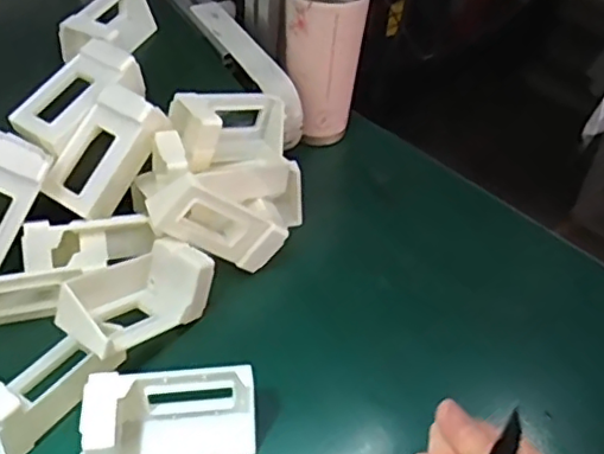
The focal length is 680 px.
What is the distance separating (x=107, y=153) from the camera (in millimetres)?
537

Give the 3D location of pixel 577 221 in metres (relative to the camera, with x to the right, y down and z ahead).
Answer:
(0.729, -0.017, 1.833)

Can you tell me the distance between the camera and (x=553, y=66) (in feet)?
7.908

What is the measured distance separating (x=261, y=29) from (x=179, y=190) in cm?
27.8

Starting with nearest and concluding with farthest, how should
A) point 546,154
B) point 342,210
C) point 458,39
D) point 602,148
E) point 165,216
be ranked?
1. point 165,216
2. point 342,210
3. point 602,148
4. point 458,39
5. point 546,154

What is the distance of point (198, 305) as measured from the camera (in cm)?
52.7

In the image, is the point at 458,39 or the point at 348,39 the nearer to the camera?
the point at 348,39

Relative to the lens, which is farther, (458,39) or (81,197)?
(458,39)

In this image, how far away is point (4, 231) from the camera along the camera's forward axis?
1.658 ft

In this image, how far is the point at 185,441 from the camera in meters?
0.459

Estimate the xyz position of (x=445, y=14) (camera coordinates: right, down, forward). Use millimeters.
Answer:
(469, -695, 2208)

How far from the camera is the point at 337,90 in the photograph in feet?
2.251

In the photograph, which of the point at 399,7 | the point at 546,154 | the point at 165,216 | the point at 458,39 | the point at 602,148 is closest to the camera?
the point at 165,216

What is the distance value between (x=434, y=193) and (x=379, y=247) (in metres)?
0.087

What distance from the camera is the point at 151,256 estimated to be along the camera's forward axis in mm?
533

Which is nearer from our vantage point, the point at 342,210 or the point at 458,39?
the point at 342,210

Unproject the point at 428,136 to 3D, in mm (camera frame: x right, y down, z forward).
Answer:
(515, -367, 2768)

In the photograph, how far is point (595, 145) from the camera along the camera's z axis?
166.5 centimetres

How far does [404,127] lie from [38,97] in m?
2.298

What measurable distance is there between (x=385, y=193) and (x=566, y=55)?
1985mm

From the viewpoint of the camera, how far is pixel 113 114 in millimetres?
536

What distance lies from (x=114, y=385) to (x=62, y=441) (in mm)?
60

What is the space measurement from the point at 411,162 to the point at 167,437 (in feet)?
1.260
